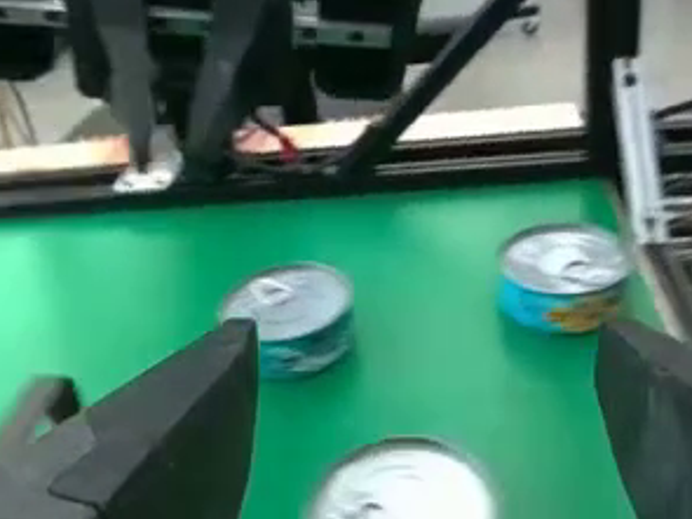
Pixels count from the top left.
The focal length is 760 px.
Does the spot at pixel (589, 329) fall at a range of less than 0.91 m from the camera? Yep.
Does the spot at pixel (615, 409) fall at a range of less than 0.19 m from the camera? Yep.
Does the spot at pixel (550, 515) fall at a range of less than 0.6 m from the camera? Yep.
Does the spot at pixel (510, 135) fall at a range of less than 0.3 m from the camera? Nope.
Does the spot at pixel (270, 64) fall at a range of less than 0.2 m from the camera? Nope.
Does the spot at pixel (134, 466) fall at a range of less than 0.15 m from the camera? Yep.
